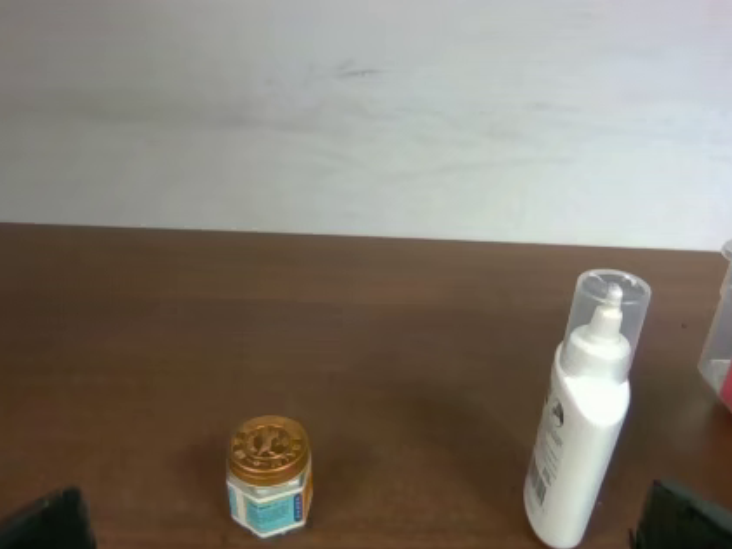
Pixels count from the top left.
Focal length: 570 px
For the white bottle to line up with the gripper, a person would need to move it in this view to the left.
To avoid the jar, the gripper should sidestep right.
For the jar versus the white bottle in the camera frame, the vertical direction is down.
